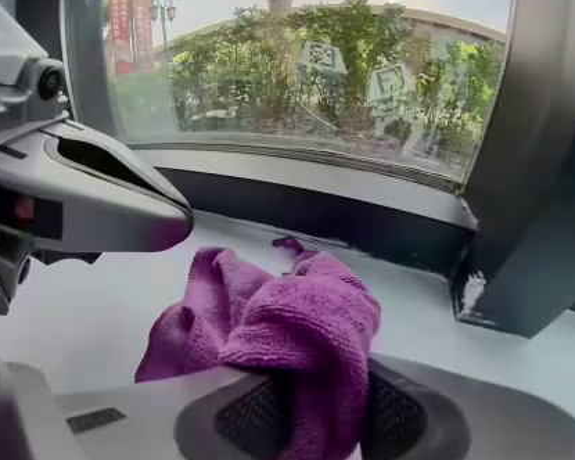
Estimate the real-world distance between the spot at pixel 513,175 and the spot at pixel 311,119. Give it in centimetres. Leave out the unit. Answer: 20.4
Estimate the distance between the camera and the spot at pixel 391,396. Give it in centimetres. Leave out the unit. Answer: 5.4
Given the spot at pixel 398,268 and the spot at pixel 144,222, return the one closer to the camera. Answer: spot at pixel 144,222
Estimate the distance between the camera and the spot at pixel 417,329. Give it in centimetres. Leave out the unit. Answer: 11.7
